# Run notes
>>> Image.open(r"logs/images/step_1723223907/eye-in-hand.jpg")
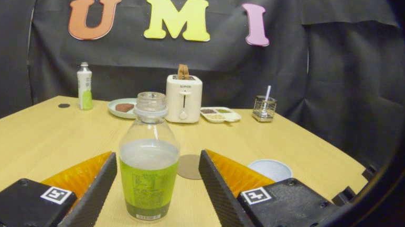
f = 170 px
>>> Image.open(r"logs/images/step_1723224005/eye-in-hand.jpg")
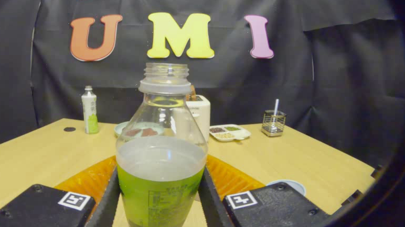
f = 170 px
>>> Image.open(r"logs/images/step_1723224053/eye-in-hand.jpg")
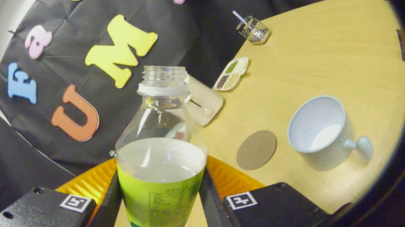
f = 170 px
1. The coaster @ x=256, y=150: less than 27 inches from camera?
Yes.
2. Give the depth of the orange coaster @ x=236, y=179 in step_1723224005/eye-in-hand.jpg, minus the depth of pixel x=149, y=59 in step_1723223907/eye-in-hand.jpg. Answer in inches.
-24.9 inches.
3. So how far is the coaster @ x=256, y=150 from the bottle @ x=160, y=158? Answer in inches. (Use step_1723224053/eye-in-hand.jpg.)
12.0 inches.
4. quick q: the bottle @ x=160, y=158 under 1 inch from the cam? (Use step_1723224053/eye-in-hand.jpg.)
No.
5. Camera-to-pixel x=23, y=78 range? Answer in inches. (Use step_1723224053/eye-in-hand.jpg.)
23.1 inches.
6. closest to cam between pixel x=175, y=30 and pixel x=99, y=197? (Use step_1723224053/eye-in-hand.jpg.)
Pixel x=99, y=197.
